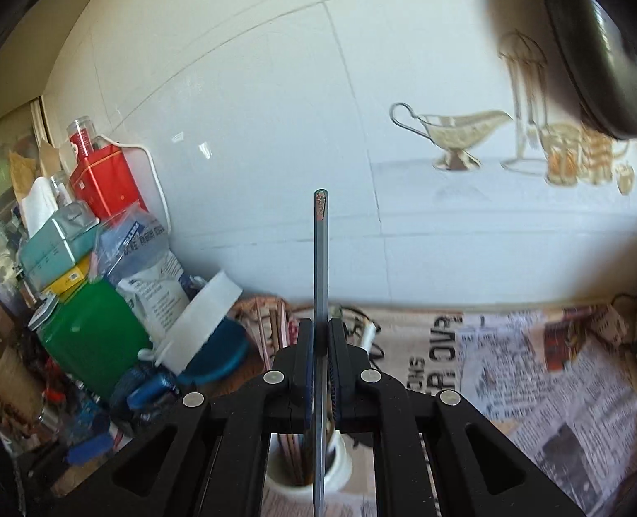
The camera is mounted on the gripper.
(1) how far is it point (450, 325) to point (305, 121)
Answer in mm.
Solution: About 324 millimeters.
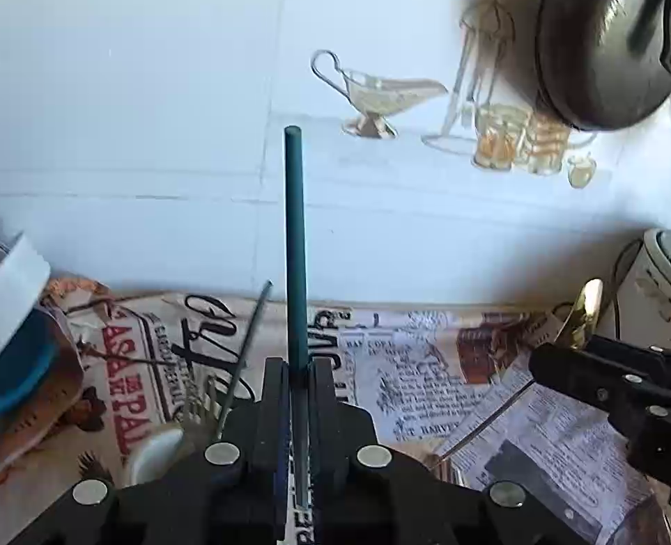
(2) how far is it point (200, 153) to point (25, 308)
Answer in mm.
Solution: About 216 millimeters.
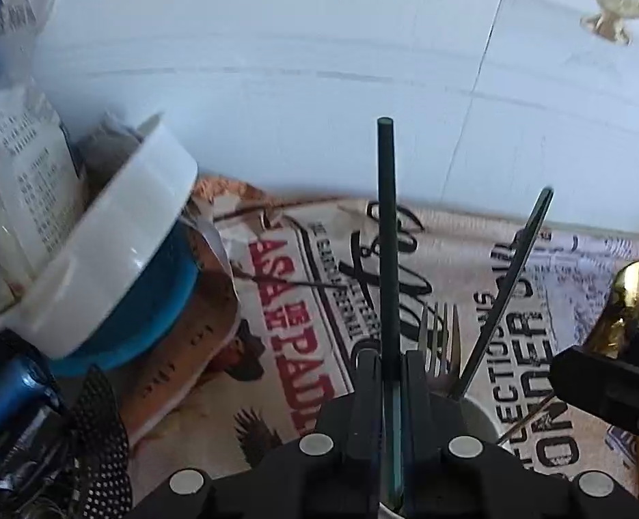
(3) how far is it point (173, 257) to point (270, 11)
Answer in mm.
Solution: About 199 millimeters.
